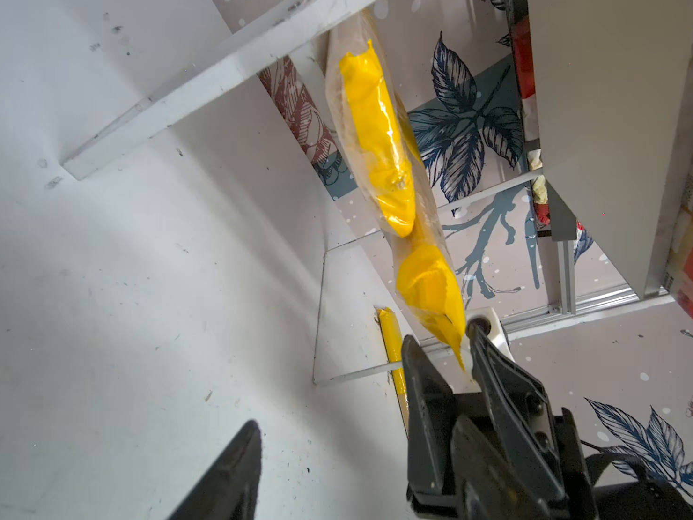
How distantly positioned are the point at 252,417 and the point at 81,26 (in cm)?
30.6

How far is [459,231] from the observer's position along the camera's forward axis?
28.84 inches

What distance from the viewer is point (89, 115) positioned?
0.707 feet

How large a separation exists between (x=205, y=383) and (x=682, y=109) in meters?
0.330

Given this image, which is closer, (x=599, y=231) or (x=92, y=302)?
(x=92, y=302)

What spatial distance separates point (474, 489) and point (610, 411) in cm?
86.6

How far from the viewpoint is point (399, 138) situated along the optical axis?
0.439 ft

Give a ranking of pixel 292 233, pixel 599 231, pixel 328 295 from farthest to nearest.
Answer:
pixel 328 295 → pixel 292 233 → pixel 599 231

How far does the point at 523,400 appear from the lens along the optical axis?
187 mm

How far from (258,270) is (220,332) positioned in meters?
0.086

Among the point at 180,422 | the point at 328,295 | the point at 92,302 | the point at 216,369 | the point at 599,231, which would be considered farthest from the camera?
the point at 328,295

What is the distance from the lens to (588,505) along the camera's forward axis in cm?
15.6

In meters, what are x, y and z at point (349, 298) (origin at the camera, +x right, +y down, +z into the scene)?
(0.005, 0.060, 0.546)

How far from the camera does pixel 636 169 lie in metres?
0.209

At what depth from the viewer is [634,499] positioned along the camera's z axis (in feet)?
0.660

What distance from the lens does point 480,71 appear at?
511 mm

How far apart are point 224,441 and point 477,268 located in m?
0.718

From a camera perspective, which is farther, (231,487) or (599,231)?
(599,231)

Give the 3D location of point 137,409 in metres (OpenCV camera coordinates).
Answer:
(-0.123, 0.082, 0.191)

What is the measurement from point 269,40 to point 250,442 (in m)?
0.150

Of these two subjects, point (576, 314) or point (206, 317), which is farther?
point (576, 314)

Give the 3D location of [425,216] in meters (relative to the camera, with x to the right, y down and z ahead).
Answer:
(0.041, -0.021, 0.161)

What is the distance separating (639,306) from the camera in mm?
787
